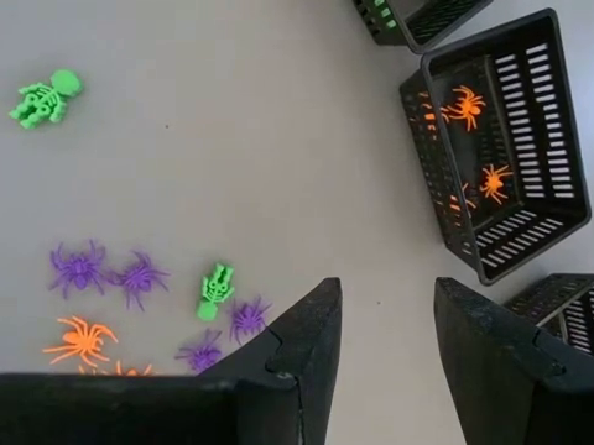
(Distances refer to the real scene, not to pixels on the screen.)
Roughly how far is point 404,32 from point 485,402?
0.732 feet

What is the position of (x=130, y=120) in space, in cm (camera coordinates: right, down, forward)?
(-9.3, -5.7, 23.5)

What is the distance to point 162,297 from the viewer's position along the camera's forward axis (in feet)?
0.829

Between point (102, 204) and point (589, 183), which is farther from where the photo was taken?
point (589, 183)

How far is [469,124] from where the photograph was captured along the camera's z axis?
0.296 meters

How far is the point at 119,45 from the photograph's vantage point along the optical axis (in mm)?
229

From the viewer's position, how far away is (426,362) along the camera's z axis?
1.067 ft

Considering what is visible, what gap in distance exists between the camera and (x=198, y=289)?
0.851ft

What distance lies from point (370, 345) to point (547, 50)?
9.76 inches

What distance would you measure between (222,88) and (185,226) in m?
0.087

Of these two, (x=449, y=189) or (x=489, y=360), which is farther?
(x=449, y=189)

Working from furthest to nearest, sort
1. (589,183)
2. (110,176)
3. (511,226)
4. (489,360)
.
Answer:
1. (589,183)
2. (511,226)
3. (110,176)
4. (489,360)

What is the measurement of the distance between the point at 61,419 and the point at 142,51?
23.2 cm

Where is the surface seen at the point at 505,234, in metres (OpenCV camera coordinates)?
(0.164, 0.009, 0.300)

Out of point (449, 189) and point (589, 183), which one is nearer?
point (449, 189)

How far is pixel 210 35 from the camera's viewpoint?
24.2cm

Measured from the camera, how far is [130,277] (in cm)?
24.6

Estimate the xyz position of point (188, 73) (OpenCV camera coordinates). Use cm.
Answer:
(-6.2, -8.7, 24.1)

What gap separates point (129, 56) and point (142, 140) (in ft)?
0.150

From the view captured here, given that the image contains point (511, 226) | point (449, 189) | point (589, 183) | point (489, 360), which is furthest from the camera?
point (589, 183)

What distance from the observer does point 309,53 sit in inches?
10.26

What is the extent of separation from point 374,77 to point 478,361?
0.242 meters

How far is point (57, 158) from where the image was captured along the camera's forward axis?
227mm
